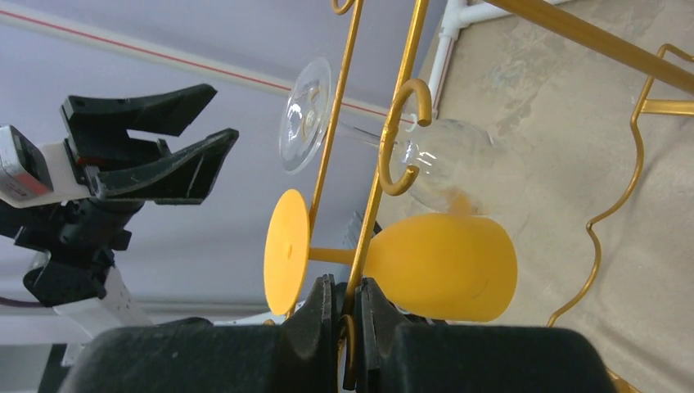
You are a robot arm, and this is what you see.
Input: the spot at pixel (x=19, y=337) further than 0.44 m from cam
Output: Yes.
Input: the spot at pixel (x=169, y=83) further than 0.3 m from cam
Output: Yes.
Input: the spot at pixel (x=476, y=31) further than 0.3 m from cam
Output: Yes.
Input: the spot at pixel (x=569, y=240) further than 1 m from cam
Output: No.
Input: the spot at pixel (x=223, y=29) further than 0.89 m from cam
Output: No.
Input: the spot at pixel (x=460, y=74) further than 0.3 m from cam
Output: Yes.
